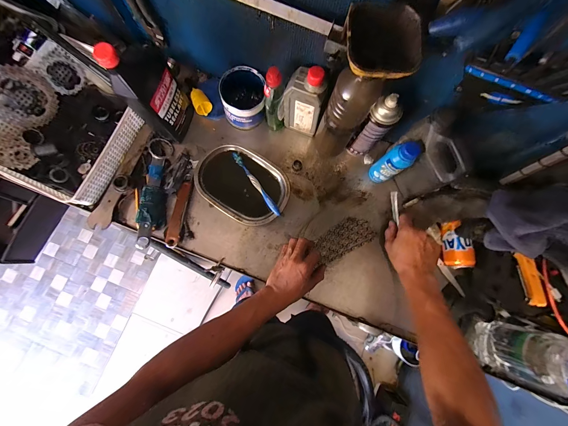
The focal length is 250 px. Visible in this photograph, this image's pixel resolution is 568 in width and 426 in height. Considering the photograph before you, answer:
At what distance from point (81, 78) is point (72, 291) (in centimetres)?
121.9

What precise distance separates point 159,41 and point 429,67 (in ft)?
1.875

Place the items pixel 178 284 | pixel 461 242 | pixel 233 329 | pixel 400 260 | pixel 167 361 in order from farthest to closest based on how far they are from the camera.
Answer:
pixel 178 284
pixel 461 242
pixel 400 260
pixel 233 329
pixel 167 361

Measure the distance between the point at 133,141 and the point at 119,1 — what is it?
0.888 ft

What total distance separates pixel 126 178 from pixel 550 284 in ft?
2.995

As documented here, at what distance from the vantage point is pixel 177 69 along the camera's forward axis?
2.110ft

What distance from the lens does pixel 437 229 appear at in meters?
0.555

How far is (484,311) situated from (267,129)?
0.620m

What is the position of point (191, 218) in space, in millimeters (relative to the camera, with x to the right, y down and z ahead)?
(-213, 12, 580)

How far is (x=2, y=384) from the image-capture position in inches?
50.91

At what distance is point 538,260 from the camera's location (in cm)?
50.9

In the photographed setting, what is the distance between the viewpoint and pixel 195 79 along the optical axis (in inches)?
25.05

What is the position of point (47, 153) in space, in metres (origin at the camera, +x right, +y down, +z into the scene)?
(-0.541, -0.137, 0.578)

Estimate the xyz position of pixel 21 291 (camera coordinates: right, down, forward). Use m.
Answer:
(-1.373, 0.411, 1.319)

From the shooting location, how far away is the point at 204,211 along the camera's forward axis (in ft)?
1.923

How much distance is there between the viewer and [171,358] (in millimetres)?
375

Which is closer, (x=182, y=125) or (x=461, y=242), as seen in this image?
(x=461, y=242)

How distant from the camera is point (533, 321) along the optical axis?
0.481m

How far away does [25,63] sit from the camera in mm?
548

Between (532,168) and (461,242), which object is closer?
(532,168)

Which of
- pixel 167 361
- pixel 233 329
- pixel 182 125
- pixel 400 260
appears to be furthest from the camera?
pixel 182 125

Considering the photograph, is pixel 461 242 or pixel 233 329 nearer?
pixel 233 329

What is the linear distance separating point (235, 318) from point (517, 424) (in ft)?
3.021
